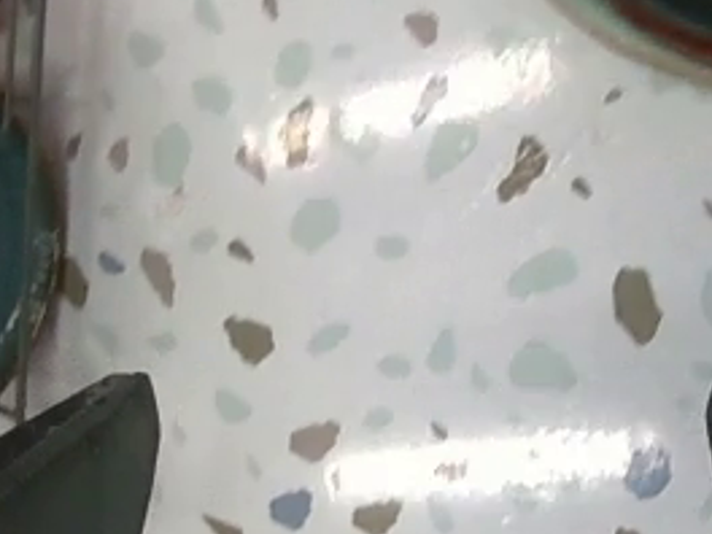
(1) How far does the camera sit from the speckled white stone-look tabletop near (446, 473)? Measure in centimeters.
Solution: 31.4 centimeters.
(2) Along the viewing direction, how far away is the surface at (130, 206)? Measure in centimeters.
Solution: 36.1 centimeters.
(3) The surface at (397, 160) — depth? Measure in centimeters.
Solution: 30.6 centimeters.
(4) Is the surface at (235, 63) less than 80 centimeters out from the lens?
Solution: Yep.
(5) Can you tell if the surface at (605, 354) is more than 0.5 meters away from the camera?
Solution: Nope.
